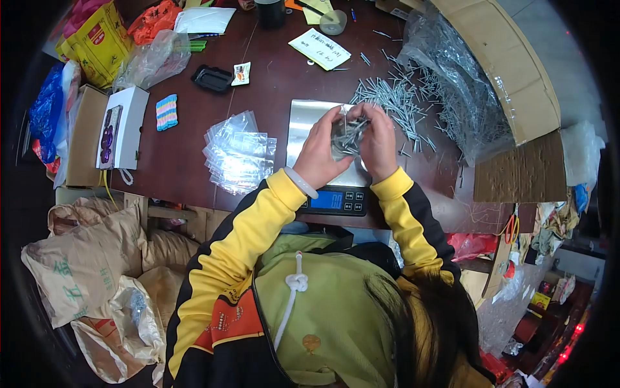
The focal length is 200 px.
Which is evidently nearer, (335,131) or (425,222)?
(425,222)

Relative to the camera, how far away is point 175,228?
0.825 metres

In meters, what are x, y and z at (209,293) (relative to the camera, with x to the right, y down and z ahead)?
(-0.143, 0.142, 0.227)

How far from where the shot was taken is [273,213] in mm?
280

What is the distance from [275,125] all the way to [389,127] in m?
0.231

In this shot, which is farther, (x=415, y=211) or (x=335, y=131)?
(x=335, y=131)

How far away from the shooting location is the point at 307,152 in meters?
0.285

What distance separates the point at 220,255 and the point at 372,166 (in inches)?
10.44

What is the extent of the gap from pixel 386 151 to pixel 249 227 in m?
0.222

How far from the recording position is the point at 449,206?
415mm

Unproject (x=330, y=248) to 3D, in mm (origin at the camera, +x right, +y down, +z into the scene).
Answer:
(40, 113, 391)

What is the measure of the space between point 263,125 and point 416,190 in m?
0.318

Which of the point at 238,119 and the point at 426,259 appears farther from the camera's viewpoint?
the point at 238,119

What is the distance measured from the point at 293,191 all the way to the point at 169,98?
1.355 feet

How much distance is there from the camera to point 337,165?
298 mm

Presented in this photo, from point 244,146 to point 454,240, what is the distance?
0.869 metres

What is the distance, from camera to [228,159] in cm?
38.5

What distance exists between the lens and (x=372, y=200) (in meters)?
0.396

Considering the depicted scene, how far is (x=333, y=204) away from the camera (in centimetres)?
38.5

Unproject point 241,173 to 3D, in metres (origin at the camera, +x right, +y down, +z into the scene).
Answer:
(-0.139, -0.040, 0.386)

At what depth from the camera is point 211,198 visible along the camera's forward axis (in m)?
0.390
